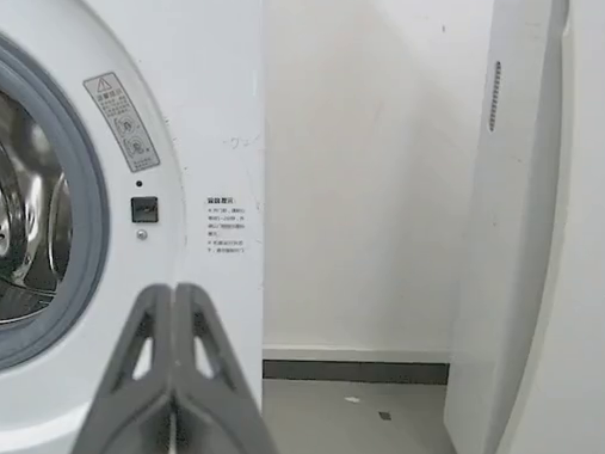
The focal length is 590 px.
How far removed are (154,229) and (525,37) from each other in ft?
1.46

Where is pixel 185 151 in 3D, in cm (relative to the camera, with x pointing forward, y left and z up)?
(44.2, 8.8, 5.8)

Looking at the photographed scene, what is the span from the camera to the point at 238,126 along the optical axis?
440 mm

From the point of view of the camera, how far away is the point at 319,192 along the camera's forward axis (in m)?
0.99

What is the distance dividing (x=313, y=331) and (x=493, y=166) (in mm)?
436

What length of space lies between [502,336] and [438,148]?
33.9 cm

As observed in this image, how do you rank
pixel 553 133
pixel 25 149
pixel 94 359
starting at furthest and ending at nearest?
pixel 25 149 → pixel 553 133 → pixel 94 359

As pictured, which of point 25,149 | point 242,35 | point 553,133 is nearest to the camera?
point 242,35

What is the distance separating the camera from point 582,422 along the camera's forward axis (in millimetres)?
736

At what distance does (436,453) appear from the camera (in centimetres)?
93.4

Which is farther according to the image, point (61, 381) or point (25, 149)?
point (25, 149)

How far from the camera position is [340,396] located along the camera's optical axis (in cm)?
106.7

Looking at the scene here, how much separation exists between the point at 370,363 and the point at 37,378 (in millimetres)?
686

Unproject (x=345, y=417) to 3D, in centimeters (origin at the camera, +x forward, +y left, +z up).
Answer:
(100.5, -7.0, -31.9)

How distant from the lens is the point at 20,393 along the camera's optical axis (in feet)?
1.69

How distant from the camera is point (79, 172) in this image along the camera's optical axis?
1.490ft

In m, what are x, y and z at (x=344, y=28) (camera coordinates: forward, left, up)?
(0.920, -0.056, 0.292)

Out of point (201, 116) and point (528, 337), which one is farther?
point (528, 337)

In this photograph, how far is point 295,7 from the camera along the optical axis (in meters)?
0.91

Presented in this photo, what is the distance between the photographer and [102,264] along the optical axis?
48.6 cm

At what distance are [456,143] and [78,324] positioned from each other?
67.8 centimetres

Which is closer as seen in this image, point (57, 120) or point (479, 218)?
point (57, 120)

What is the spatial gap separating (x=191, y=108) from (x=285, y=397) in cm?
73.7
